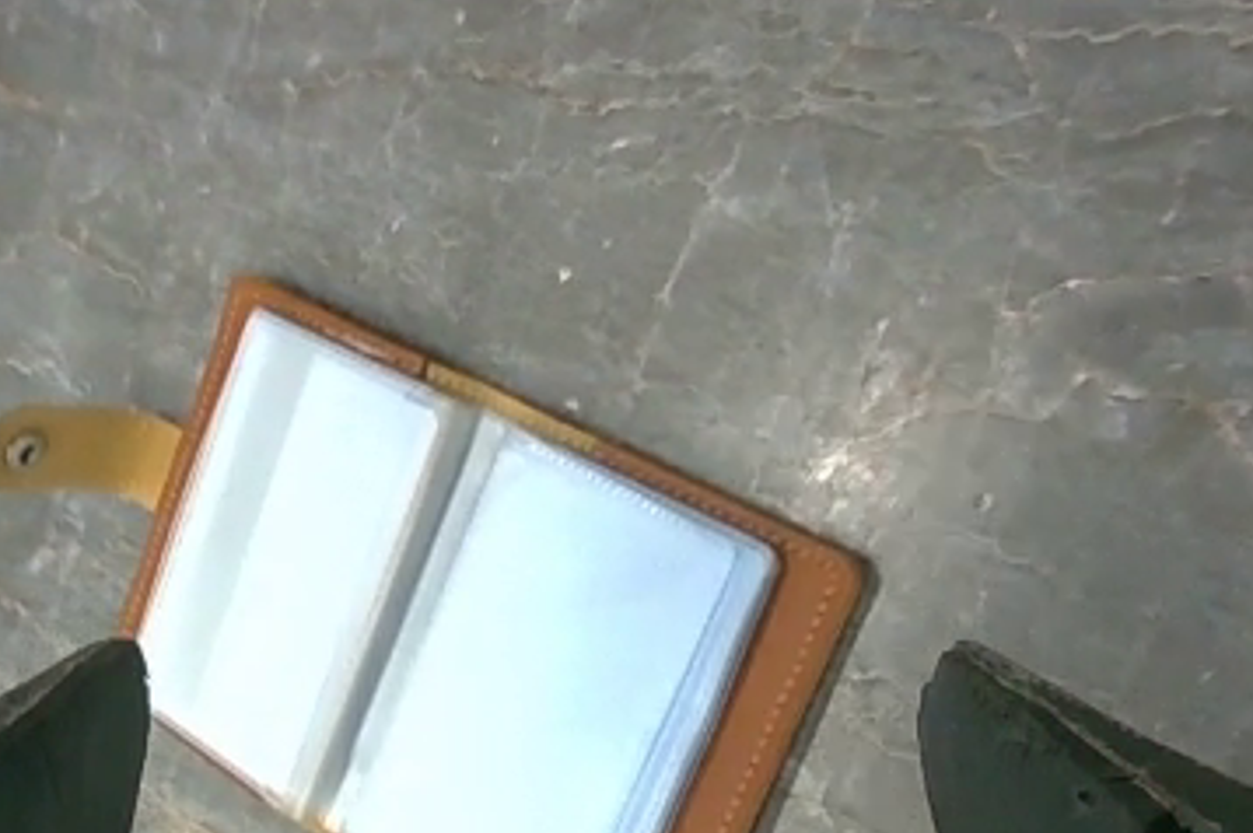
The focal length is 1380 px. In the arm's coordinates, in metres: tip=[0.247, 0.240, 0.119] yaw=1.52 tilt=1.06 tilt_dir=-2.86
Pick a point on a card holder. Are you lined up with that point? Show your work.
Card holder: pixel (484, 666)
Spot straight below the gripper: (824, 655)
Offset right in the picture ~ -0.067 m
Offset up in the picture ~ -0.002 m
Picture right, in the arm's axes = (cos(yaw), sin(yaw)) = (cos(1.52), sin(1.52)) = (0.051, 0.999)
Picture up, in the arm's axes = (-sin(yaw), cos(yaw)) = (-0.999, 0.051)
Move = offset right * picture right + offset up * picture up = -0.067 * (0.051, 0.999) + (-0.002) * (-0.999, 0.051) = (-0.001, -0.067) m
New position = tip + move = (0.247, 0.240) + (-0.001, -0.067) = (0.246, 0.173) m
Distance to move = sqrt((-0.001)**2 + (-0.067)**2) = 0.067 m
Lined up (within 0.02 m)? 0.067 >= 0.02, so no
